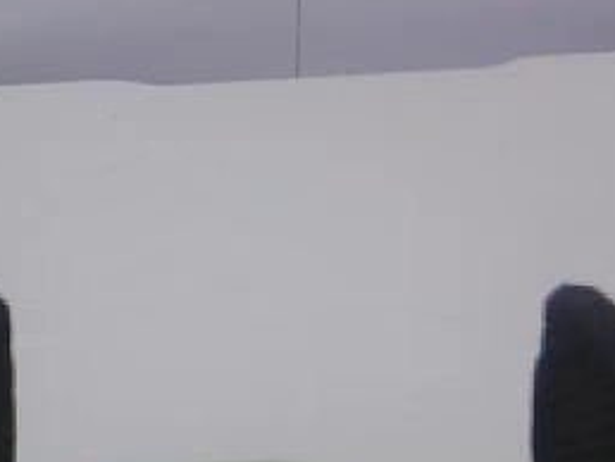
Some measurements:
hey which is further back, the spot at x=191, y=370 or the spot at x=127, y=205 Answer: spot at x=127, y=205
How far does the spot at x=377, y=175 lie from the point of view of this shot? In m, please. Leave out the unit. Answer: 0.889
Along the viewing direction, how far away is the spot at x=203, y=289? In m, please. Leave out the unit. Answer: 0.728
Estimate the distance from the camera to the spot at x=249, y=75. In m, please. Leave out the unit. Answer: 1.177
